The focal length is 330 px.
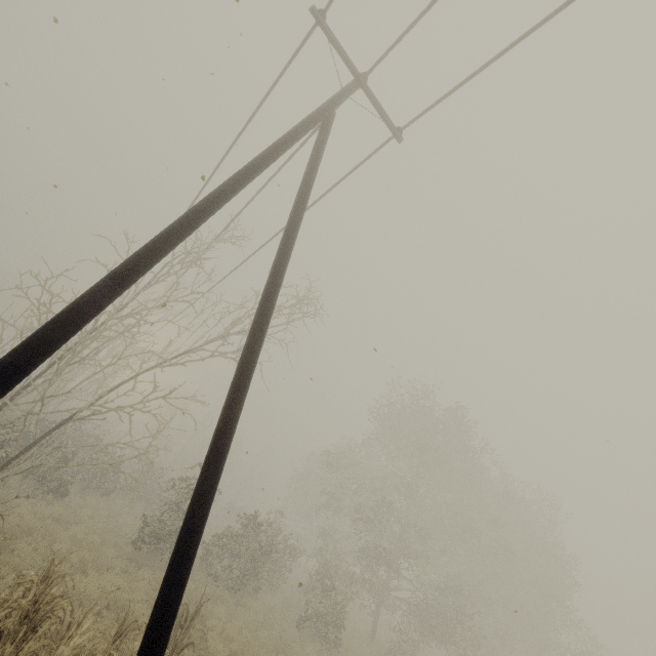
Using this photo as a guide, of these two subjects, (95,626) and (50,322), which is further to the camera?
(95,626)

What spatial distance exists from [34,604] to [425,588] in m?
21.0

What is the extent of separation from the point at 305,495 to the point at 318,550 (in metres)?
10.8

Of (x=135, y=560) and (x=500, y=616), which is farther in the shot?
(x=500, y=616)

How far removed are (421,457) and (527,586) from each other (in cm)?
1229

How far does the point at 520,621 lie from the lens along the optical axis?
22.0 m

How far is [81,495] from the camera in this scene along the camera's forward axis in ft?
61.7

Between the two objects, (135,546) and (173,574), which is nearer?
(173,574)

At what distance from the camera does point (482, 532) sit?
23.2m

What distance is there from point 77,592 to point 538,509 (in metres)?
32.7

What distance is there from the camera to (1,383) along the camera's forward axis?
2.94m

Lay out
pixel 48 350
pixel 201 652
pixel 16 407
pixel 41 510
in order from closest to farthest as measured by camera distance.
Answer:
pixel 48 350 → pixel 201 652 → pixel 41 510 → pixel 16 407

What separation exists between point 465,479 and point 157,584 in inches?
866

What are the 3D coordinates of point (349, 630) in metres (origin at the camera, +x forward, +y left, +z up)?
(21.28, -1.36, -19.65)

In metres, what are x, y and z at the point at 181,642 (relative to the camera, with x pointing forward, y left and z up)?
(7.84, 3.49, -7.51)

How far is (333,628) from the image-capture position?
16203 mm

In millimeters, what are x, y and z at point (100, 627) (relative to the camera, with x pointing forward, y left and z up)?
(8211, 5684, -7505)

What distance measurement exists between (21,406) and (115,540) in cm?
1291

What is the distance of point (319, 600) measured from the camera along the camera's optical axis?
17219mm

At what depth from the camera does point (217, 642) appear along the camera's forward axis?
9781 mm

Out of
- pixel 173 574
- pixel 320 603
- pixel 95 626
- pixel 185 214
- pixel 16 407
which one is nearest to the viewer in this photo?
pixel 173 574

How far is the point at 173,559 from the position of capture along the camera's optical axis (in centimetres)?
354

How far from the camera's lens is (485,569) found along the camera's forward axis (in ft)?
79.7
